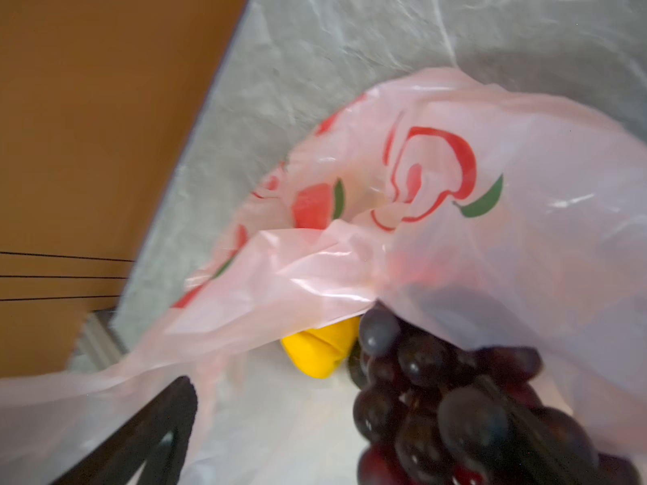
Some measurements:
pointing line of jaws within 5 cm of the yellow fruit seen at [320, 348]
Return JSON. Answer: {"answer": false}
